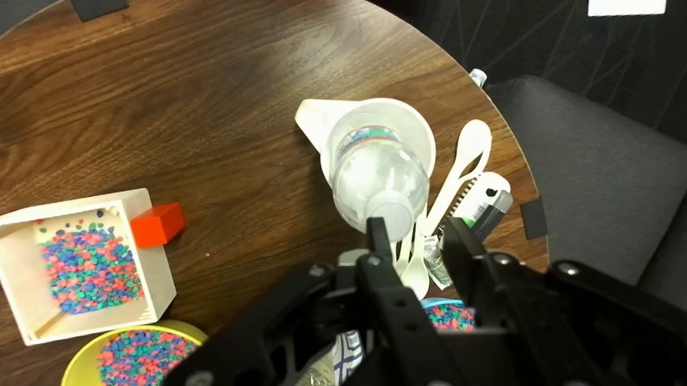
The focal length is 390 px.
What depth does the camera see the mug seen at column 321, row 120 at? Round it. Around 35 cm.
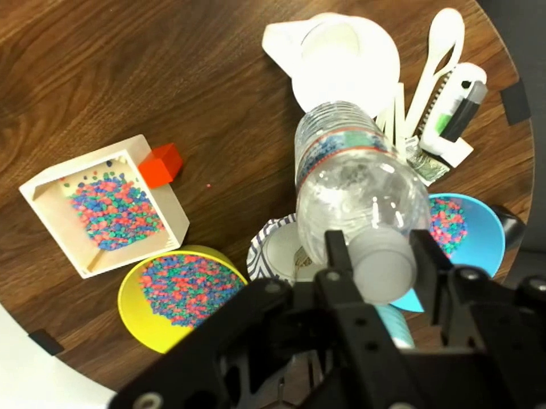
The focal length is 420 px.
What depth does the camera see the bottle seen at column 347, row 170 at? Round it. Around 19 cm.
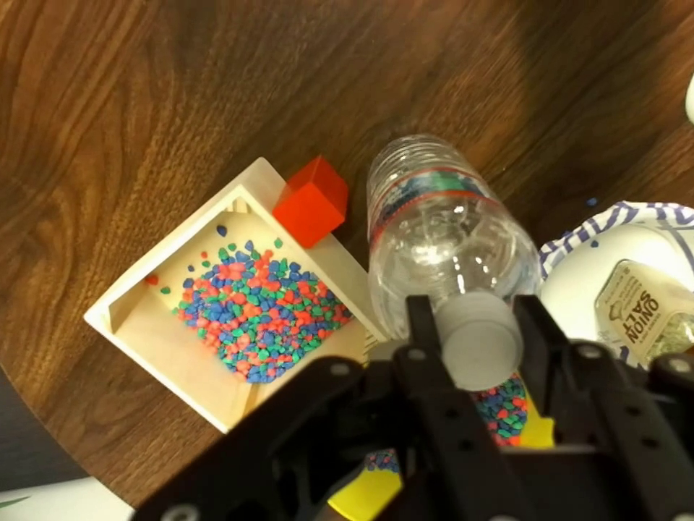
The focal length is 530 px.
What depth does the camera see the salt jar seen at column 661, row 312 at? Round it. Around 30 cm.
